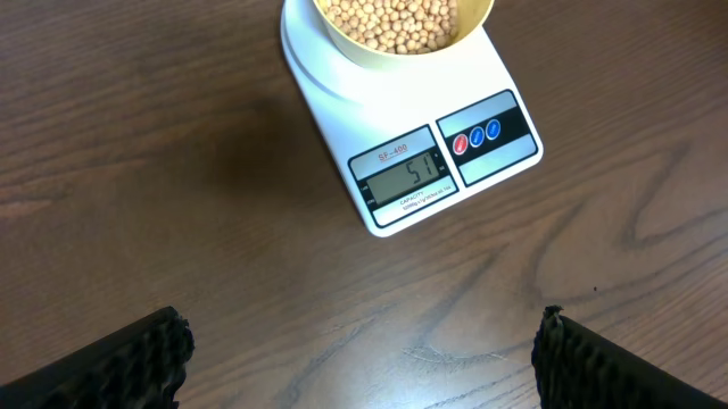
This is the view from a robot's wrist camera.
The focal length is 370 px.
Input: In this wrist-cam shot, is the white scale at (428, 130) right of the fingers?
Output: yes
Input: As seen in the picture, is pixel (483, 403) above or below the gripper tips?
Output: below
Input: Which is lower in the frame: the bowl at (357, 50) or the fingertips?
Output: the fingertips
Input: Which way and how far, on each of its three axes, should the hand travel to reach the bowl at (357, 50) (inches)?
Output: left: 0.2 inches, up: 2.3 inches, forward: 6.9 inches
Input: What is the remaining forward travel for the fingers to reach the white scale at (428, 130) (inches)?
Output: roughly 7.9 inches
